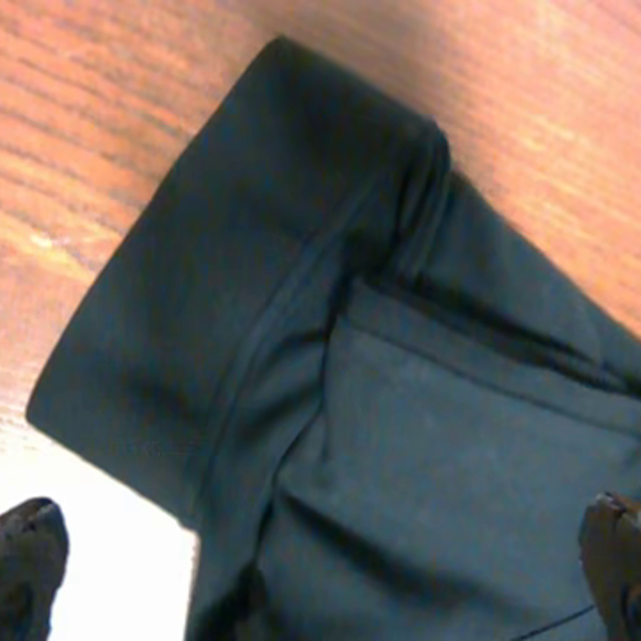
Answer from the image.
Q1. How far am I from the black fabric near [340, 373], measured at the fingertips?
A1. About 5.5 in.

